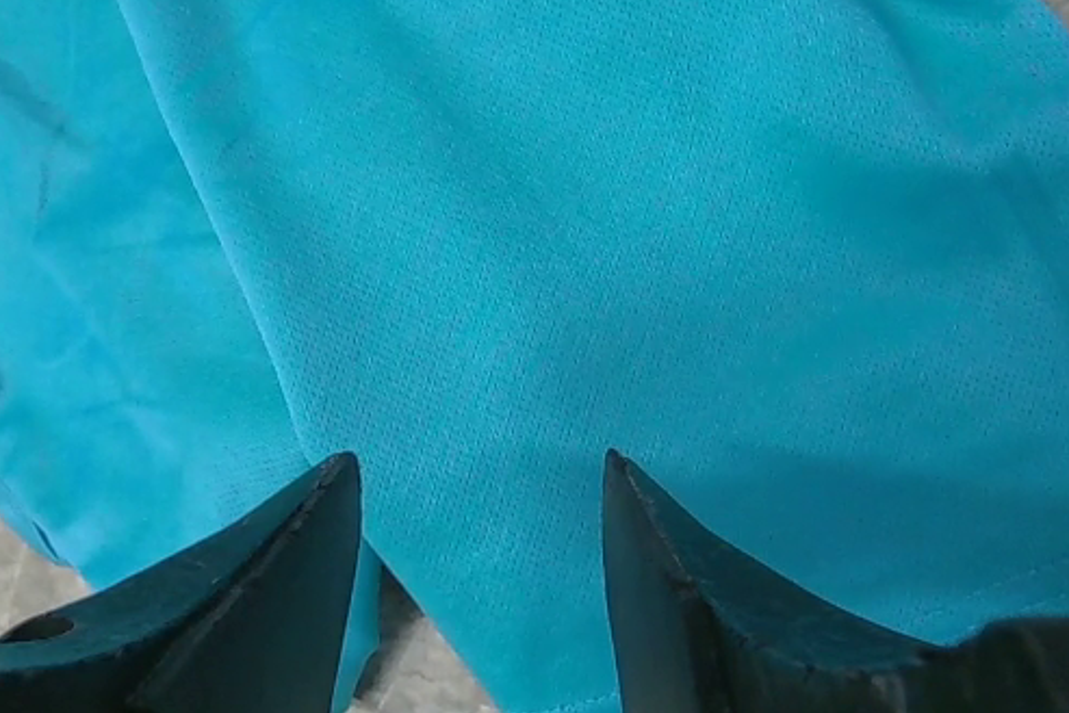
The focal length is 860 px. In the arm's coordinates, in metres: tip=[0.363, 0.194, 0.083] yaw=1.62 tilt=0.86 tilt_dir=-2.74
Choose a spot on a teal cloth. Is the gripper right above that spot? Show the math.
Teal cloth: pixel (473, 170)
Spot straight below the gripper: (573, 433)
Error right in the image ≈ -0.025 m
Error up in the image ≈ 0.062 m
Image right, in the arm's axes = (cos(yaw), sin(yaw)) = (cos(1.62), sin(1.62)) = (-0.049, 0.999)
Image up, in the arm's axes = (-sin(yaw), cos(yaw)) = (-0.999, -0.049)
Move = error right * image right + error up * image up = -0.025 * (-0.049, 0.999) + 0.062 * (-0.999, -0.049) = (-0.061, -0.028) m
Goal = tip + move = (0.363, 0.194) + (-0.061, -0.028) = (0.302, 0.166) m
Length of the move = sqrt((-0.061)^2 + (-0.028)^2) = 0.067 m
Lined up (within 0.02 m)? 0.067 >= 0.02, so no
